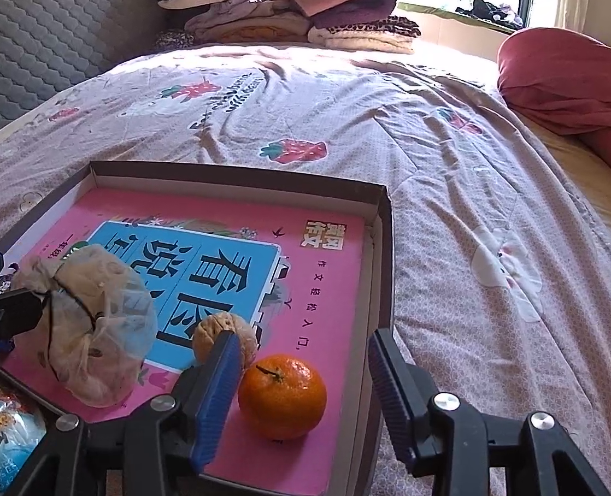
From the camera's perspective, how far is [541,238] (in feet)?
0.832

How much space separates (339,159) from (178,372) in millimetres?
269

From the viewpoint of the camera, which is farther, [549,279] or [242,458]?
[549,279]

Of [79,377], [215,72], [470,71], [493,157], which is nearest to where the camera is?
[79,377]

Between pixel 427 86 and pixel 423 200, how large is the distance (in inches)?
15.18

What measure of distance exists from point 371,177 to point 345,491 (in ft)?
0.909

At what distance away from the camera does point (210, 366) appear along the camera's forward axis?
0.312 feet

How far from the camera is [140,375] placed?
0.157m

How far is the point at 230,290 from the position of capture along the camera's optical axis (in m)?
0.208

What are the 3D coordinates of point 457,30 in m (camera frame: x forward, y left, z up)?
(2.019, -1.182, 1.699)

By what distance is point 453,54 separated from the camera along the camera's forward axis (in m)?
1.083

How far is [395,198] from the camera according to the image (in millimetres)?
296

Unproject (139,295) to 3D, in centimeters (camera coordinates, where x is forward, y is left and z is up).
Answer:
(16.5, 9.0, -2.5)

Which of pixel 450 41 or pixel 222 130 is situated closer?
pixel 222 130

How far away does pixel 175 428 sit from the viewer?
0.072 metres

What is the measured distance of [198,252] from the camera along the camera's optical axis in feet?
0.765

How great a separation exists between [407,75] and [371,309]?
59.5 centimetres

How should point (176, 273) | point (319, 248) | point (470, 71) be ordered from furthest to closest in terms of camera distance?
1. point (470, 71)
2. point (319, 248)
3. point (176, 273)

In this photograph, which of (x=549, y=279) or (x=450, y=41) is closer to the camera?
(x=549, y=279)

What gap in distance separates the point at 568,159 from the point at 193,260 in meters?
0.571

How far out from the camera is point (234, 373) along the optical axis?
0.346ft

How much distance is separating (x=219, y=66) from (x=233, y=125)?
0.354 meters

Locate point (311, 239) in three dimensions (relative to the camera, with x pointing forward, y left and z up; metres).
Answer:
(0.246, -0.005, 0.006)
